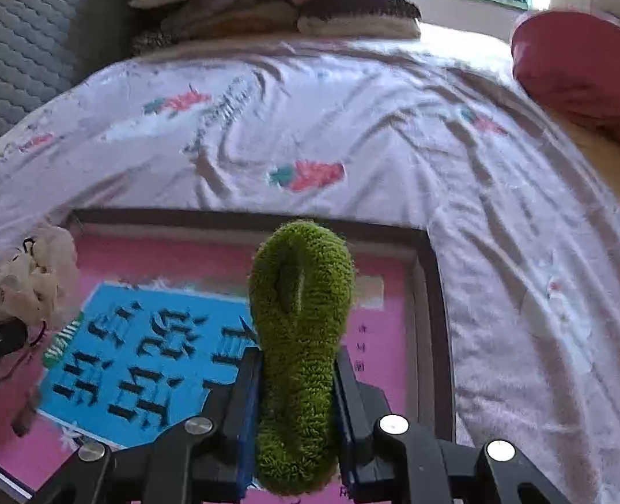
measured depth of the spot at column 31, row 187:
35cm
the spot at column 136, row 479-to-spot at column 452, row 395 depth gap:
9cm
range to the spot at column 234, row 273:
24cm
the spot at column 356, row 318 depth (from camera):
21cm
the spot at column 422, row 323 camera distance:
20cm
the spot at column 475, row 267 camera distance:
25cm
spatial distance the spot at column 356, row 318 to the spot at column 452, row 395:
8cm
